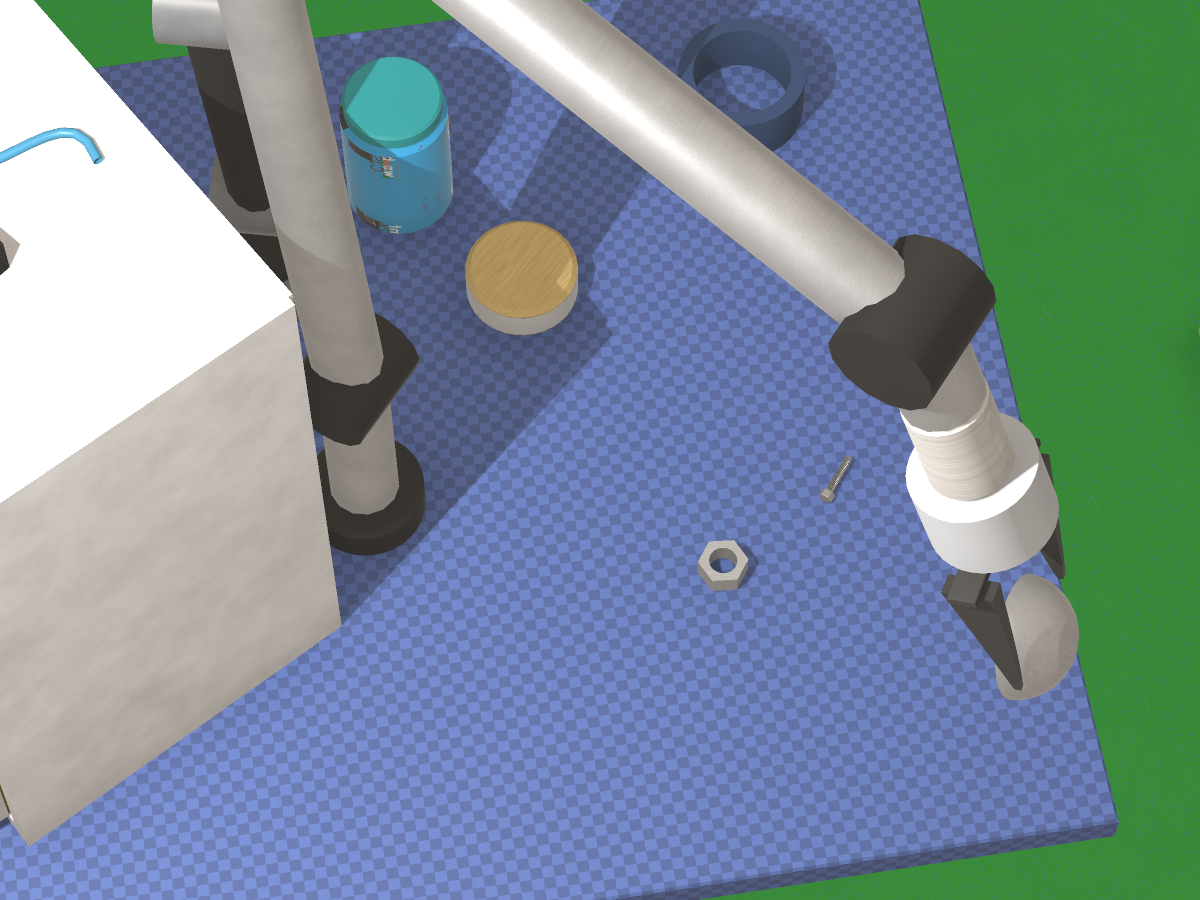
How far is the surface at (x=22, y=426) from the surface at (x=811, y=858)? I need it in feet. Tell me briefly.
Answer: approx 2.3 feet
Estimate depth: the nut at (x=722, y=552). I need it in feet. Answer in a sentence.
Answer: Its depth is about 9.1 feet.
How far off is the jar at (x=396, y=145) from whoever took this picture? I need it in feet. Tell me briefly.
Answer: 9.2 feet from the camera.
Camera-to-bolt at (x=835, y=480) range? I need it in feet. Answer in a sentence.
Answer: I'd say 9.2 feet.
Measure the straight-line distance from the surface at (x=832, y=486) to the jar at (x=396, y=145). I need it in feet. Answer in a sentence.
Answer: I'd say 1.3 feet.
Report the depth value at the surface at (x=811, y=858). I need it in feet. Tell me briefly.
Answer: About 8.8 feet from the camera.
